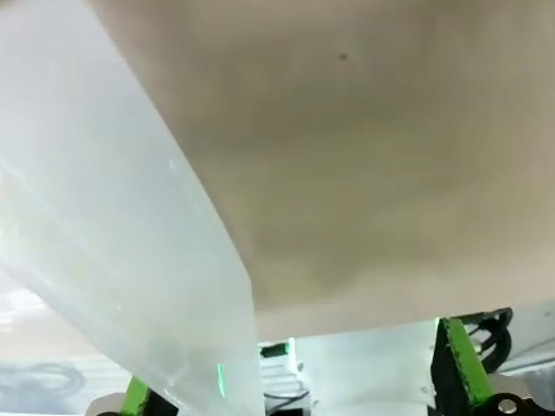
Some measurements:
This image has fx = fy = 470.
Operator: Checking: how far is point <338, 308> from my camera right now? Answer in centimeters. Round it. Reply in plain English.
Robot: Point <338, 308> appears at a camera distance of 25 centimeters.
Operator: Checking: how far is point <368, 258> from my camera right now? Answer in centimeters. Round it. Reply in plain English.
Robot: Point <368, 258> appears at a camera distance of 22 centimeters.
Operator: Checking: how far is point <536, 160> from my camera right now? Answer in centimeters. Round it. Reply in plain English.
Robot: Point <536, 160> appears at a camera distance of 17 centimeters.
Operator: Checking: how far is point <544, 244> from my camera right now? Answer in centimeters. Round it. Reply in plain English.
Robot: Point <544, 244> appears at a camera distance of 21 centimeters.
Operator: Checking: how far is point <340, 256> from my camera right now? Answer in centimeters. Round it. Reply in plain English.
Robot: Point <340, 256> appears at a camera distance of 21 centimeters.
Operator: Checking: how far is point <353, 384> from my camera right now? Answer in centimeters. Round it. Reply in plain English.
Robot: Point <353, 384> appears at a camera distance of 36 centimeters.
